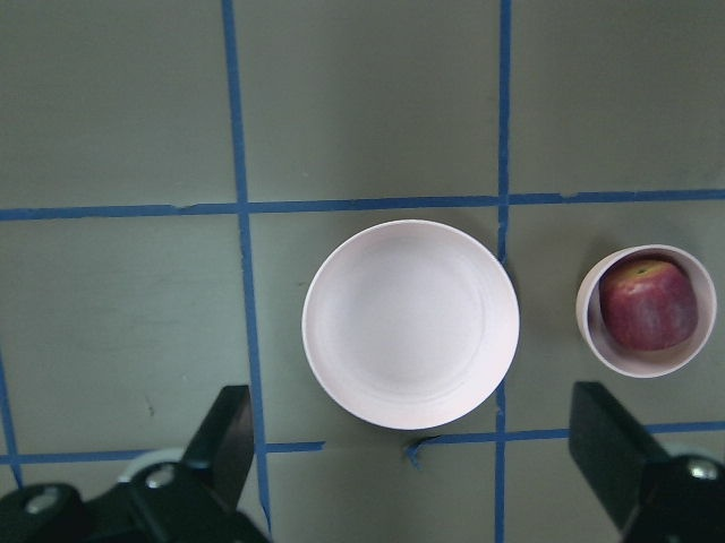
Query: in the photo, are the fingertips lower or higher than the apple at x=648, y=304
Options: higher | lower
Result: lower
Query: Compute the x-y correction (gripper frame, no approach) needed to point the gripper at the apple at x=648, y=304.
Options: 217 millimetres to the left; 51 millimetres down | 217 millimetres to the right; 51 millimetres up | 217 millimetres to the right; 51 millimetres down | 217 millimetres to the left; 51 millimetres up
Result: 217 millimetres to the right; 51 millimetres down
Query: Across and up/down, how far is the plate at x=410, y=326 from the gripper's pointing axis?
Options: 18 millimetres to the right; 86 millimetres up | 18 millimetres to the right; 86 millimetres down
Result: 18 millimetres to the right; 86 millimetres down
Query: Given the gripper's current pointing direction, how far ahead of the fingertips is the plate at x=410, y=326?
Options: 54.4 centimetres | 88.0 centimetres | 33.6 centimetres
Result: 33.6 centimetres
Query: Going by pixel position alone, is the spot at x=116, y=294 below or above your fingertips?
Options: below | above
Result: above
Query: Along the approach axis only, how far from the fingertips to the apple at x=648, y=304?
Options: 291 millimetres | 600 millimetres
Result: 291 millimetres
